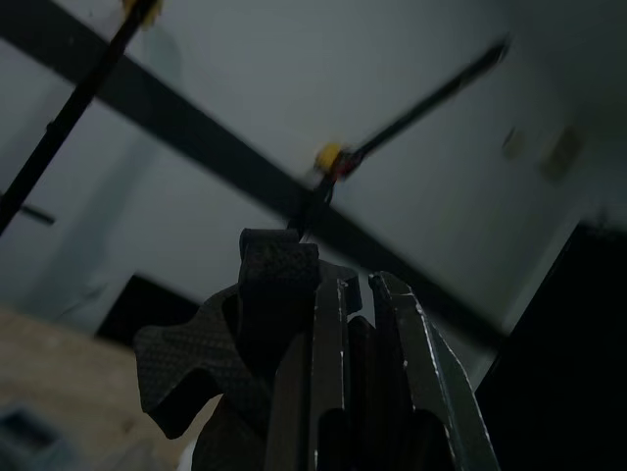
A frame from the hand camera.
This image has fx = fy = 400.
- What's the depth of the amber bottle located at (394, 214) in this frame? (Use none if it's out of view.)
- none
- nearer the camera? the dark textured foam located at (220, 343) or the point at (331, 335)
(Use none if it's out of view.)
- The point at (331, 335) is closer to the camera.
